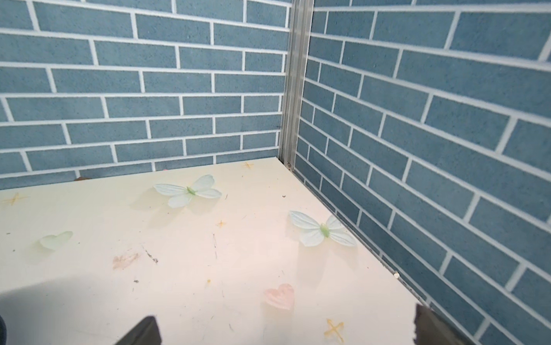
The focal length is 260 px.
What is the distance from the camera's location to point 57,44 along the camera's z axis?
0.408 metres

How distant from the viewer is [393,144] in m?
0.395

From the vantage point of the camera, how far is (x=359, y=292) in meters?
0.324

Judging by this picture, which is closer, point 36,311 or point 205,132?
point 36,311

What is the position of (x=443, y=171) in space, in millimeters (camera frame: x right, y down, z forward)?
(214, -1, 325)

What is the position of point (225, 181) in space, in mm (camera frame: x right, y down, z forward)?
(-100, 17, 529)

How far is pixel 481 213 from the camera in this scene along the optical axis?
0.289m

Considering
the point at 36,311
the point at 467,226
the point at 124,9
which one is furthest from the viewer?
the point at 124,9

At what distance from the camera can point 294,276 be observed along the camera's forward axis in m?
0.336

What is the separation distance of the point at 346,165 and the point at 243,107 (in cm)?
24.3

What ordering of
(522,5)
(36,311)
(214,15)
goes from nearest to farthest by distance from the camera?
(522,5) → (36,311) → (214,15)

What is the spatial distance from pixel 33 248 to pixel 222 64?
38.7cm

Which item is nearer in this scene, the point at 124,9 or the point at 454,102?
the point at 454,102

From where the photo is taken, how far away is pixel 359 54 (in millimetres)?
436

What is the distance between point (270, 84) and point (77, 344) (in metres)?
0.484

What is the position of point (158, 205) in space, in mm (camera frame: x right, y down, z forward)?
(-193, 51, 438)

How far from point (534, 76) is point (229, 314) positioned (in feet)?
1.218

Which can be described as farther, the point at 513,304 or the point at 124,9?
the point at 124,9

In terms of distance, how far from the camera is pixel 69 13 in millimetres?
398

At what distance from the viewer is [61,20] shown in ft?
1.306

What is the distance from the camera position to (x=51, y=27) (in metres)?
0.397

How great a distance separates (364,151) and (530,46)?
0.242m

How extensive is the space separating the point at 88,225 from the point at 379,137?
1.487 ft
